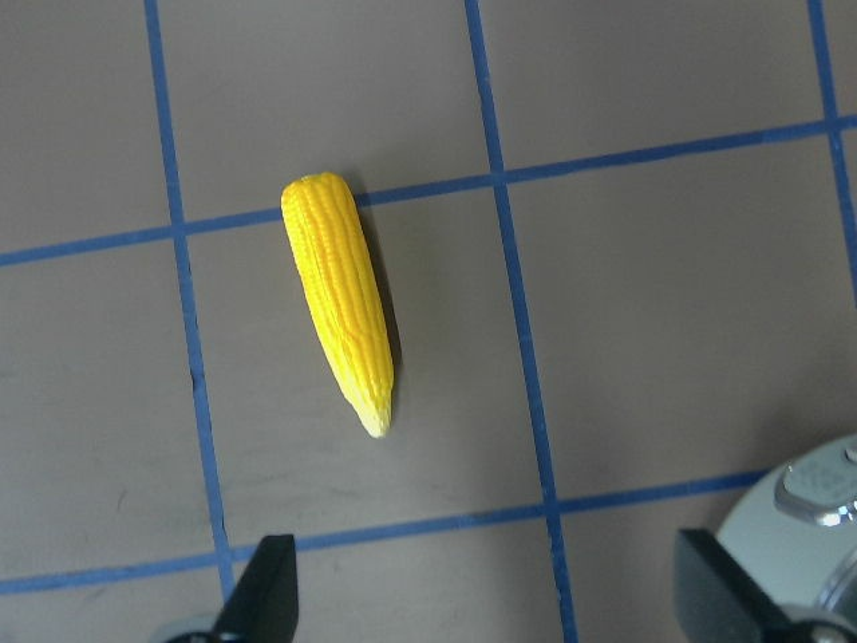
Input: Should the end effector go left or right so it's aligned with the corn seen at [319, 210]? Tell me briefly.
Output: Looks like left.
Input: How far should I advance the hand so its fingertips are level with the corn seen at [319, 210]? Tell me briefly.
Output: Estimated 10 inches.
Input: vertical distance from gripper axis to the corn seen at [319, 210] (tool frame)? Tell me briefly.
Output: The corn seen at [319, 210] is 4 inches up.
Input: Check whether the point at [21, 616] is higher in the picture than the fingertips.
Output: No.
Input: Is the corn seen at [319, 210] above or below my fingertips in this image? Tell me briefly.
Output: The corn seen at [319, 210] appears above the fingertips in the image.
